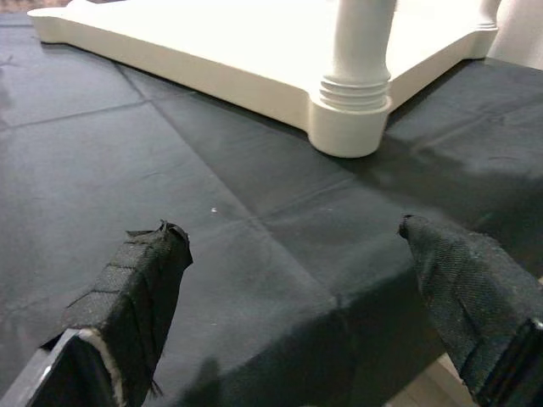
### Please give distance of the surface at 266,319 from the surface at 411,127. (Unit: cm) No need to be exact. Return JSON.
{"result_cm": 22}

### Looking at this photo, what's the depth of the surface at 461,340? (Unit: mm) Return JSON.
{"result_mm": 74}

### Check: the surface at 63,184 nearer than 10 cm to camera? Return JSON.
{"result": false}

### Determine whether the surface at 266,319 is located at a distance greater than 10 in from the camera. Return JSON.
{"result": false}

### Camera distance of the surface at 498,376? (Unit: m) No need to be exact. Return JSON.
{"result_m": 0.06}

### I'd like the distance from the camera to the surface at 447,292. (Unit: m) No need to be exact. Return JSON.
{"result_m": 0.08}

